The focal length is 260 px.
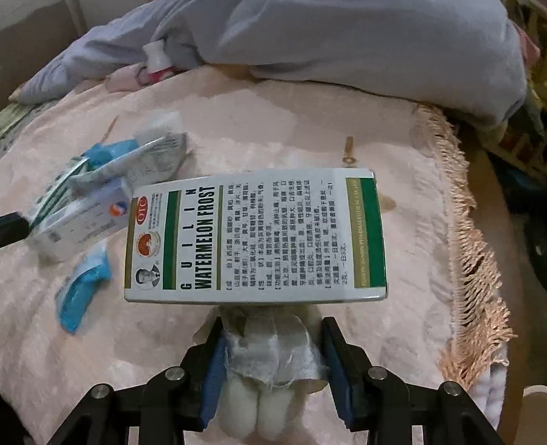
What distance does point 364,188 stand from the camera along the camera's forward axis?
0.293 ft

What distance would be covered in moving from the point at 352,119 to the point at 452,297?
197mm

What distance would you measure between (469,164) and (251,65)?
31.1 centimetres

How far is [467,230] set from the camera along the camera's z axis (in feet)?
0.508

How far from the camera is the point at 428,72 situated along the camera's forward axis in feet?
0.614

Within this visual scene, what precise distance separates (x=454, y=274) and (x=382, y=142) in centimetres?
14.0

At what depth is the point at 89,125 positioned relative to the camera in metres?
0.379

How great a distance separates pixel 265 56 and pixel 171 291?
0.300 metres

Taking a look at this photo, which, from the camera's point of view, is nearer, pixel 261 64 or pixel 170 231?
pixel 170 231

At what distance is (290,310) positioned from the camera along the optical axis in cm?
11.0

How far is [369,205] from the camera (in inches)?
3.42

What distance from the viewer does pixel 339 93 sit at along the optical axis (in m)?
0.262

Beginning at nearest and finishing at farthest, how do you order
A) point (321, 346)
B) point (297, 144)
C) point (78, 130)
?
point (321, 346), point (297, 144), point (78, 130)

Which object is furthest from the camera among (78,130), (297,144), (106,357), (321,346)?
(78,130)

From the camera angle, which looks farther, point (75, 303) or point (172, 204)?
point (75, 303)

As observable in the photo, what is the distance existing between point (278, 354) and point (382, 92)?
10.75 inches

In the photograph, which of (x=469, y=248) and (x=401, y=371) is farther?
(x=469, y=248)

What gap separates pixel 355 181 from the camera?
0.297 ft

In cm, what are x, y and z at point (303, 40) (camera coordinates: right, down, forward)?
(3.2, -19.4, 22.2)

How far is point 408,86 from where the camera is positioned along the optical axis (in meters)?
0.216

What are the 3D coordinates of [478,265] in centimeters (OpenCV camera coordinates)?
(14.1, 2.3, 13.5)

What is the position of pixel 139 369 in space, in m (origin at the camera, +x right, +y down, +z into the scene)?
(-0.086, 0.090, 0.127)

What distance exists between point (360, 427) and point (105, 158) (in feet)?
1.121
